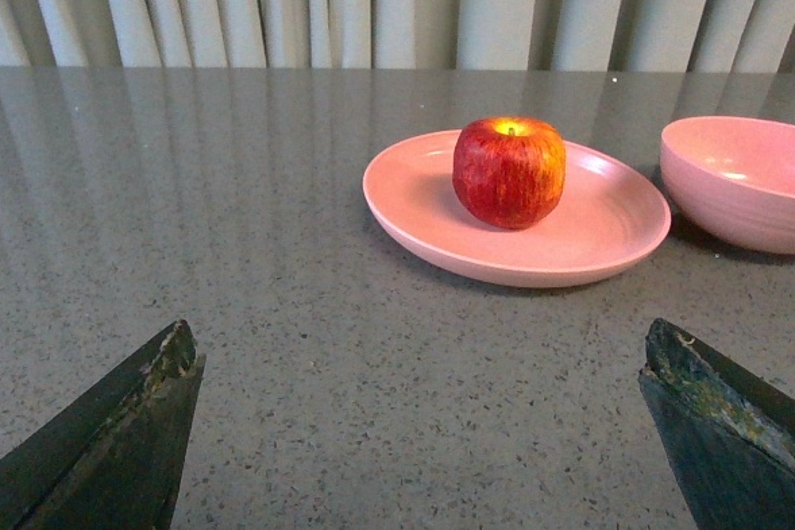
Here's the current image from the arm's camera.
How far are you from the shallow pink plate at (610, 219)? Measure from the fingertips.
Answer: 29.8cm.
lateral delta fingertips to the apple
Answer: 7.6cm to the right.
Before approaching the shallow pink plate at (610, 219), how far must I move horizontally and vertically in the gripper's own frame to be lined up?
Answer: 15.6cm to the right and 11.1cm down.
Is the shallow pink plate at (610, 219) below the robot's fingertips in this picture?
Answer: No.
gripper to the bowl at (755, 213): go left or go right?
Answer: Right.
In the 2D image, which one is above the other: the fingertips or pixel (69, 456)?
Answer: The fingertips.
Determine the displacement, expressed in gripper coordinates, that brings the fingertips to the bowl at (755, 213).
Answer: 21.1cm to the right, 8.0cm down and 18.1cm forward.
